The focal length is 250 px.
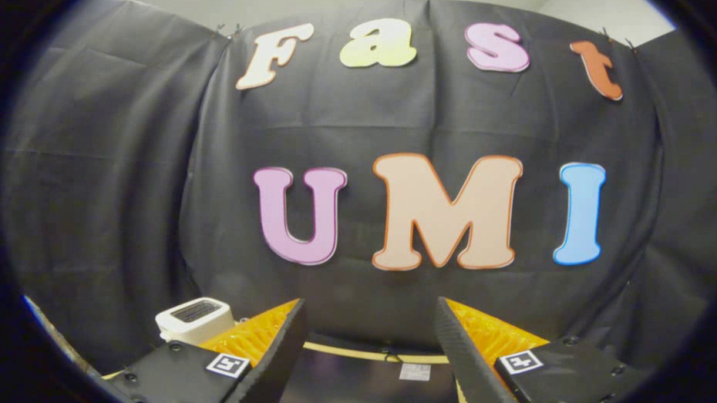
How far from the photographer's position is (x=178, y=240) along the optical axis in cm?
75.6

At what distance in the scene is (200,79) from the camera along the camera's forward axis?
786 mm

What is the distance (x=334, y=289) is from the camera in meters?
0.65

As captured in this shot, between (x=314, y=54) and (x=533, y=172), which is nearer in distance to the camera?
(x=533, y=172)

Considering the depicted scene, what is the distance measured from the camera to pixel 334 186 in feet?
2.10

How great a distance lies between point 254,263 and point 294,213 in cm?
23.8

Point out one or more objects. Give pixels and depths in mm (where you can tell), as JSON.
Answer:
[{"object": "black toaster oven", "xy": [370, 391]}, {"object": "white slot toaster", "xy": [195, 318], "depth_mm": 466}]

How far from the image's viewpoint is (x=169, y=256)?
0.70 meters

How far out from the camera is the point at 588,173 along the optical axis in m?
0.46

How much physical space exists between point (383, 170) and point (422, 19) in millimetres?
615

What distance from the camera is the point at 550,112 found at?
49.1 cm

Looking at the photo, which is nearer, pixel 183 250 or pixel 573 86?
pixel 573 86

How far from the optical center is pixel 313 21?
0.72 metres

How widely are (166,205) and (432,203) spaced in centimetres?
86.9

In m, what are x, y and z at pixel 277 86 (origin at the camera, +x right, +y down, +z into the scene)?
(-0.275, -0.432, 0.725)

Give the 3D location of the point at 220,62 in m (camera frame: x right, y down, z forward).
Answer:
(-0.630, -0.705, 0.832)

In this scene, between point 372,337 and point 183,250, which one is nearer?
point 372,337

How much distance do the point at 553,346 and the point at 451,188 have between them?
0.53 m
